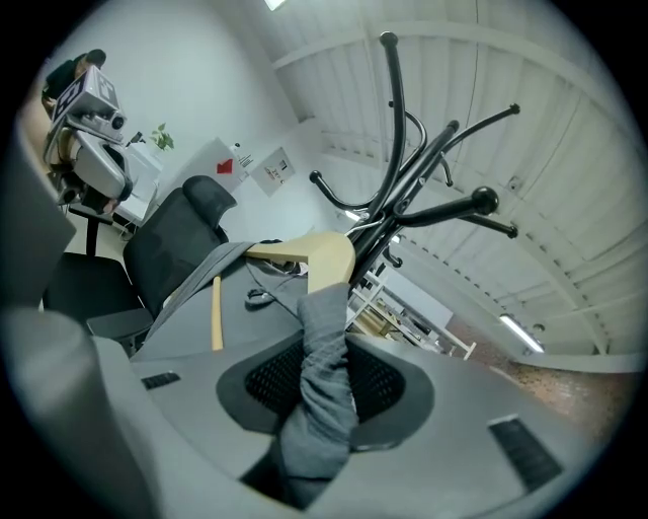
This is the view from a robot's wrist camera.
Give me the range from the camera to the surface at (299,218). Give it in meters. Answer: 2.869 m
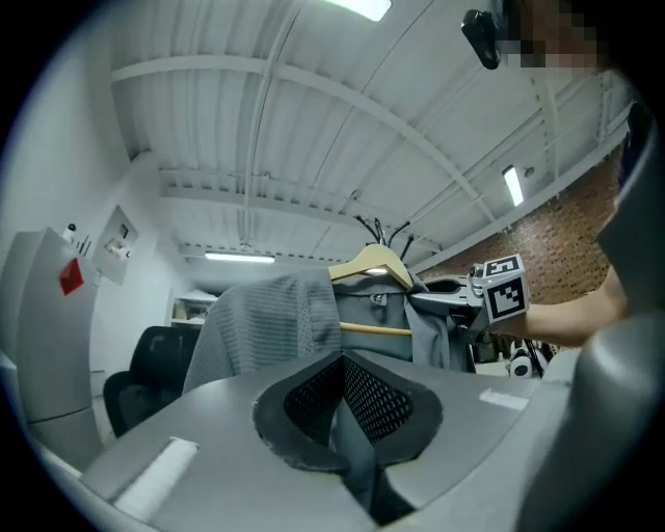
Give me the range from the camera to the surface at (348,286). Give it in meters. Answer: 0.219 m
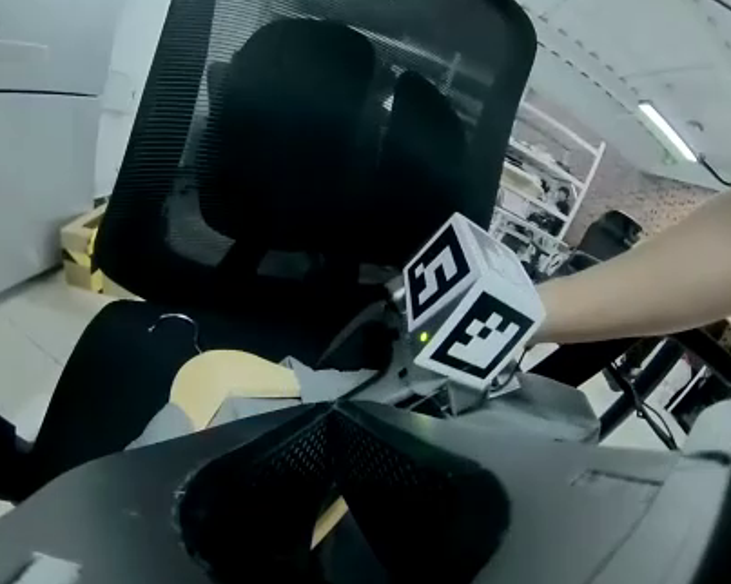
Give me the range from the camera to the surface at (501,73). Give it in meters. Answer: 0.310 m
